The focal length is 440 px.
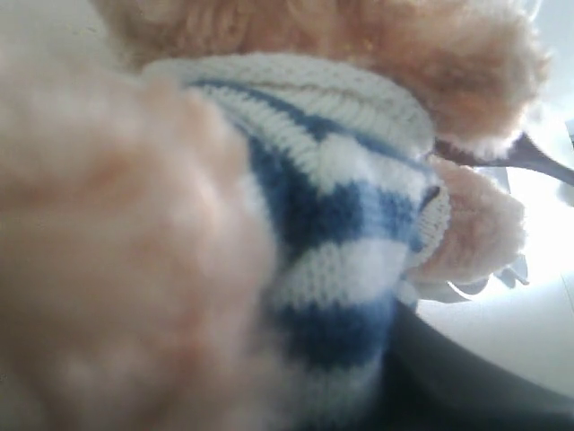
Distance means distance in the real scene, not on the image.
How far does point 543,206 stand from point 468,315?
0.608m

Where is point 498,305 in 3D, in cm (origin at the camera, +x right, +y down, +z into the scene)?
(23.5, 12.1, 49.2)

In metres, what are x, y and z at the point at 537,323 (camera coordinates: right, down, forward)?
(0.335, 0.170, 0.593)

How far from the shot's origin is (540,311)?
2.037 feet

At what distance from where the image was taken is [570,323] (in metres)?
0.749

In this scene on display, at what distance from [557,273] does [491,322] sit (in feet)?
1.429

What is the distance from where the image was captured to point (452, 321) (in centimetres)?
38.5

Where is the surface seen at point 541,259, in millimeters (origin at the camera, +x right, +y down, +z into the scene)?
(420, 104, 732)

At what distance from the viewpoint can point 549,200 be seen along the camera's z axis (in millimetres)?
981

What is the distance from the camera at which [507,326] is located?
49.3 cm

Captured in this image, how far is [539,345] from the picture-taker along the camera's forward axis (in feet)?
1.869

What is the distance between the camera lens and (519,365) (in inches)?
19.17

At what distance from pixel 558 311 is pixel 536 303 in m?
0.124

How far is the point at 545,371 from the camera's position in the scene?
55.7 cm

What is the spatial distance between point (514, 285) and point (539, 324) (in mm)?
88

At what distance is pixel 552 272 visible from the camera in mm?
766
